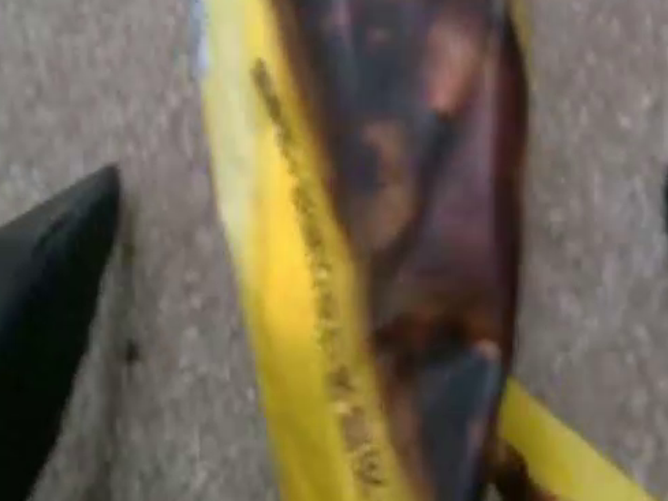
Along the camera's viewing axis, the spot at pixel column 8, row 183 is 13cm out.
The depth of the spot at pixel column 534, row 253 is 12cm.
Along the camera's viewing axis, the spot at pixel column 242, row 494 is 12cm out.
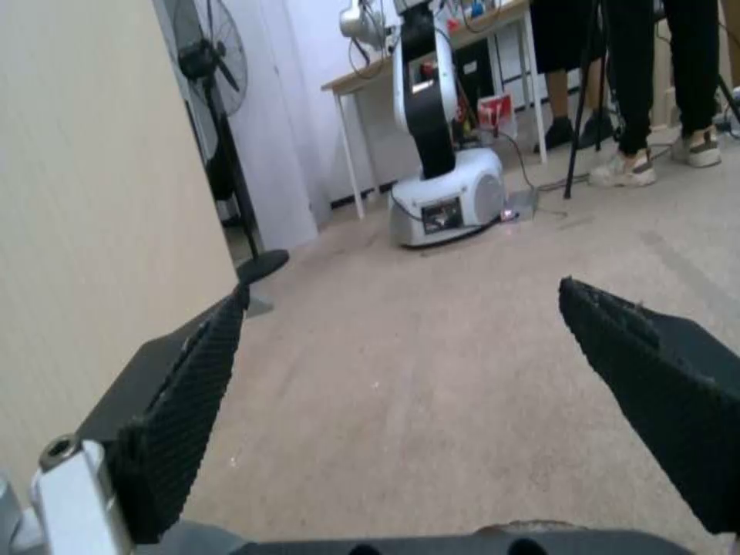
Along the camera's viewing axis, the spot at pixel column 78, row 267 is 111cm out.
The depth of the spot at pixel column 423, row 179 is 192cm.
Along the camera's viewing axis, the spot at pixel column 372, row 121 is 304cm out.
